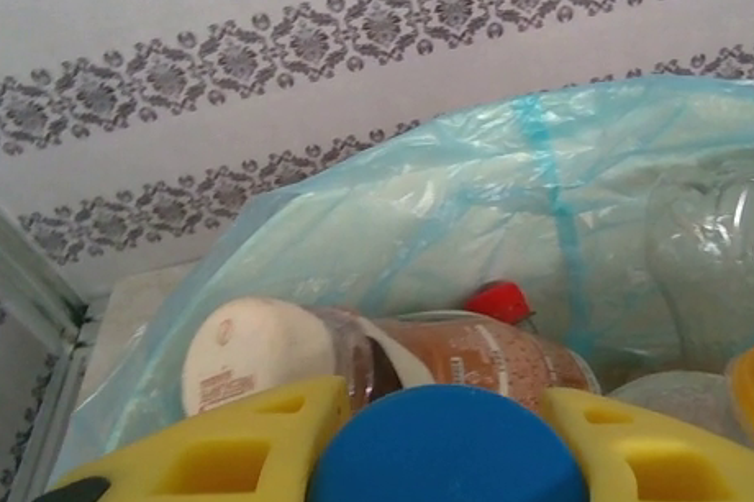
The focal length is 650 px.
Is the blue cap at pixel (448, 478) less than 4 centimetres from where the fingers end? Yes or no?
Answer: Yes.
